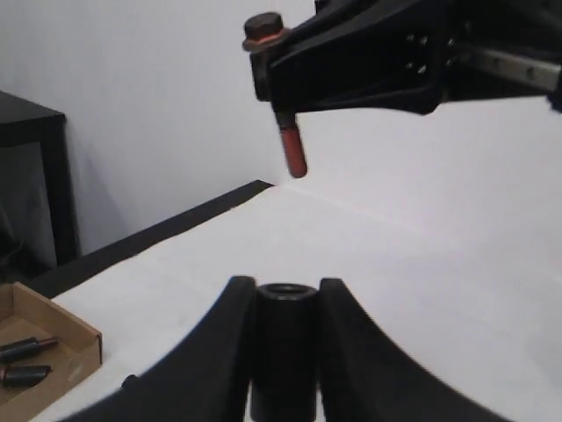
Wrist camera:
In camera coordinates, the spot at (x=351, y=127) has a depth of 82 cm.
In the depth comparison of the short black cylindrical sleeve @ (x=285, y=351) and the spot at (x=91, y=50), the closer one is the short black cylindrical sleeve @ (x=285, y=351).
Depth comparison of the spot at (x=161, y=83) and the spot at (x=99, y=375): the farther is the spot at (x=161, y=83).
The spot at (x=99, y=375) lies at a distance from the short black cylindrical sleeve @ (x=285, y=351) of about 43 cm.
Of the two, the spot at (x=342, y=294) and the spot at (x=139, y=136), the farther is the spot at (x=139, y=136).
